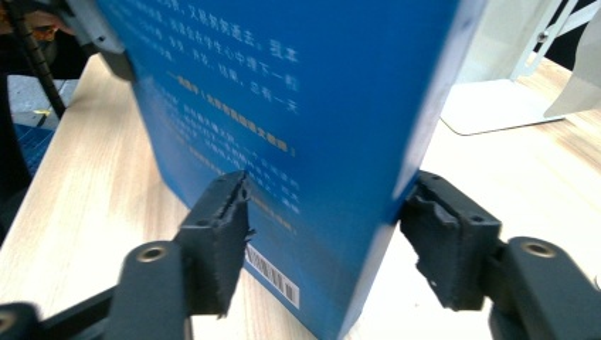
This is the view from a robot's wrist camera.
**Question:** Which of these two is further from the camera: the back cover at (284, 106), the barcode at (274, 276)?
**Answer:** The barcode.

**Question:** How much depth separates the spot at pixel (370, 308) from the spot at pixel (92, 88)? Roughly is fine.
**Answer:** ~15 cm.

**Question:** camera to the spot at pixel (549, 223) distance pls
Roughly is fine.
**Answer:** ~22 cm.

